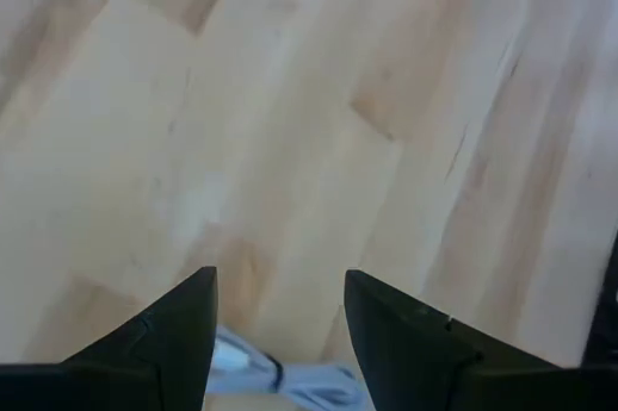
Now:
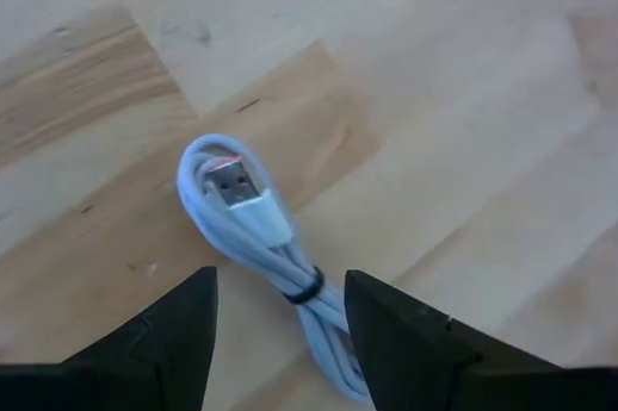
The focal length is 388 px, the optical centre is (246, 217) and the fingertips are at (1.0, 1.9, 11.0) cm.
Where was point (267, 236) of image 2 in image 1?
[235, 364]
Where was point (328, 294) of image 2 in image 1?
[293, 373]
